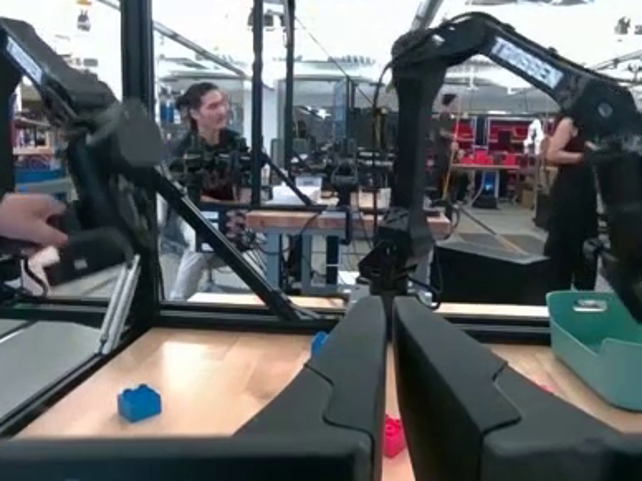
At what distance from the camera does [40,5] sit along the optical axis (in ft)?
16.246

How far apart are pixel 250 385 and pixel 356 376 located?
0.582 metres

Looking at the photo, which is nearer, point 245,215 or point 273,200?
point 245,215

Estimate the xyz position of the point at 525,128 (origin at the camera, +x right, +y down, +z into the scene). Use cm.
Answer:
(208.7, -114.7, 532.5)

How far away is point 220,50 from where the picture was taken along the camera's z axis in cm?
506.8

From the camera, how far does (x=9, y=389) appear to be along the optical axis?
2.750 metres

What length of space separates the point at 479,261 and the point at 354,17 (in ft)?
10.907

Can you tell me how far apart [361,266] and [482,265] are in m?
1.993

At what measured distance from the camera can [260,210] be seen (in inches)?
89.47

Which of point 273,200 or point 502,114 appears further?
point 502,114

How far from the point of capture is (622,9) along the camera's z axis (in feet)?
16.108

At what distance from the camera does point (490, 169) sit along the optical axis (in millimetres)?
5401

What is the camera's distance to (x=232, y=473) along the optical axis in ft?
0.113

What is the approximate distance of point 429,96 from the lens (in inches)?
27.81

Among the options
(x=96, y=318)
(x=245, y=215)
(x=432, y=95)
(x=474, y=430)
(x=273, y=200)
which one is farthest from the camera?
(x=273, y=200)

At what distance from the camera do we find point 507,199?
553.9cm

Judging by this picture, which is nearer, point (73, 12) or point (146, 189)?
point (146, 189)

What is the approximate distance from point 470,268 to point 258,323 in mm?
2028

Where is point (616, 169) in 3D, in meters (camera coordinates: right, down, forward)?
(0.318, -0.077, 0.557)

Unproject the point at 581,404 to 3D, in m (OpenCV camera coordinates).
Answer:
(0.286, 0.179, 0.573)

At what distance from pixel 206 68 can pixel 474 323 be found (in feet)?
15.977

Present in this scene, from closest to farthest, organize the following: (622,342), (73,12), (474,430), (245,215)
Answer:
(474,430), (622,342), (245,215), (73,12)

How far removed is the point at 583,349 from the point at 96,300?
0.739 meters
